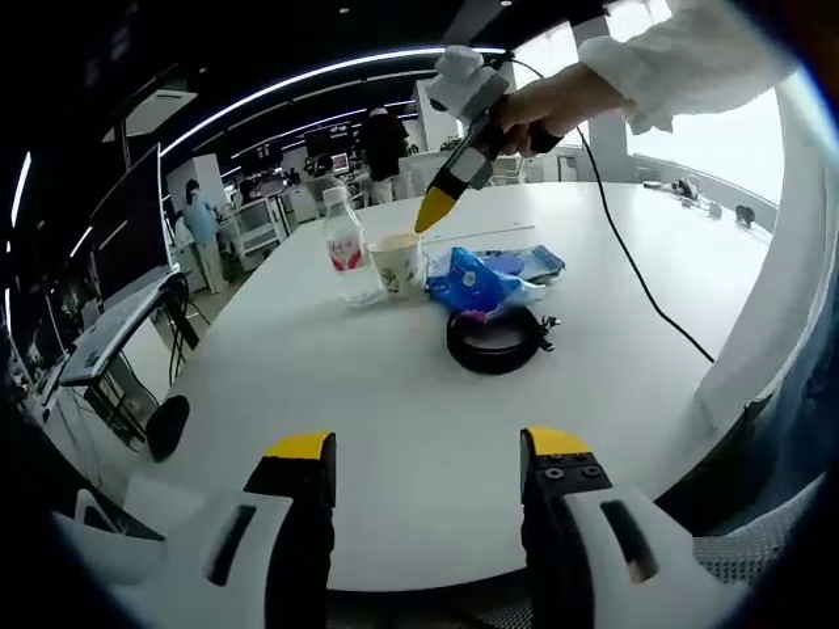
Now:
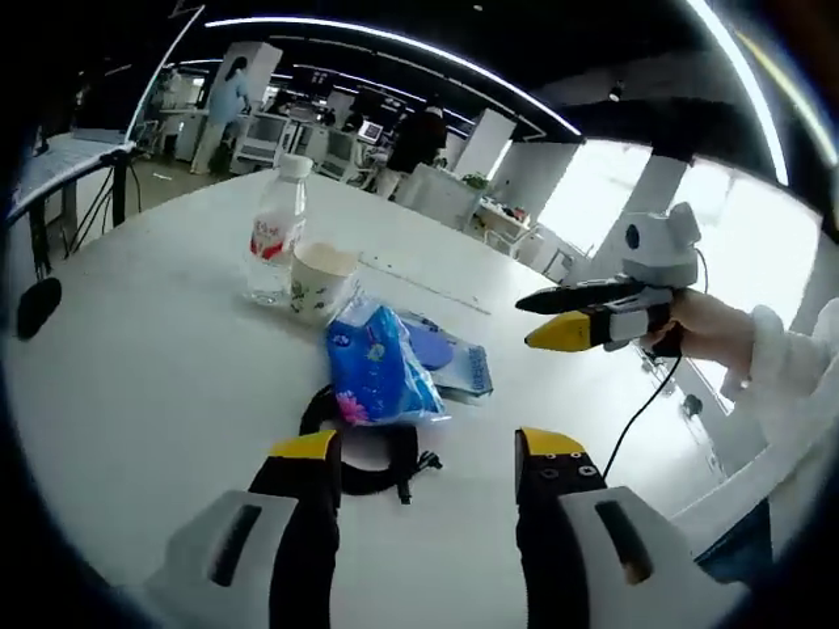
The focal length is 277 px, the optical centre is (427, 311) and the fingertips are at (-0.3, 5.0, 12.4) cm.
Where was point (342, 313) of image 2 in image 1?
[429, 273]
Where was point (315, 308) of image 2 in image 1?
[408, 280]
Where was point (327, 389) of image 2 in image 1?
[451, 320]
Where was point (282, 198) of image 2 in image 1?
[340, 217]
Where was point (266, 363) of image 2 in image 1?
[397, 333]
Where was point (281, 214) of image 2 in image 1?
[345, 231]
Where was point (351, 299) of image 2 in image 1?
[428, 263]
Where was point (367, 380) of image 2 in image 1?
[475, 298]
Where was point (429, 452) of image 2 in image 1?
[546, 317]
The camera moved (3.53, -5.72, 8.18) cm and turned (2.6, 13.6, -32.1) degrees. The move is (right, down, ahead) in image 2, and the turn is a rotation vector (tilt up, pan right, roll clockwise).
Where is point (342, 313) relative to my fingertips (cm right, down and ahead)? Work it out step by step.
Match in image 1: (429, 273)
Lens distortion: small
With the camera's turn undone = (429, 273) rotated by (-2.6, -13.6, 32.1) degrees = (383, 273)
Disparity in x = 383 - 342 = 41 px
Pixels from centre = 383 - 427 = -44 px
Depth = (focal length * move right - pixels from centre * move ahead) / disparity = (277 * 3.53 - (-44) * 8.18) / 41 = (977.81 - (-359.92)) / 41 = 1337.73 / 41 = 32.6 cm
Right of the camera ~ -10.4 cm
Down from the camera ~ 0.3 cm
Offset = (right, down, depth) - fingertips = (-10.4, 0.3, 32.6) - (-0.3, 5.0, 12.4) = (-10.1, -4.7, 20.2) cm
Between the fingers? no
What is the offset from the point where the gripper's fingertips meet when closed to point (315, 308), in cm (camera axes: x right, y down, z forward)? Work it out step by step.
Match in image 1: (408, 280)
Lens distortion: too large to triangulate
Estimated depth ~ 29.1 cm
Right of the camera ~ -12.5 cm
Down from the camera ~ -0.3 cm
Offset = (right, down, depth) - fingertips = (-12.5, -0.3, 29.1) - (-0.3, 5.0, 12.4) = (-12.2, -5.3, 16.7) cm
Between the fingers? no
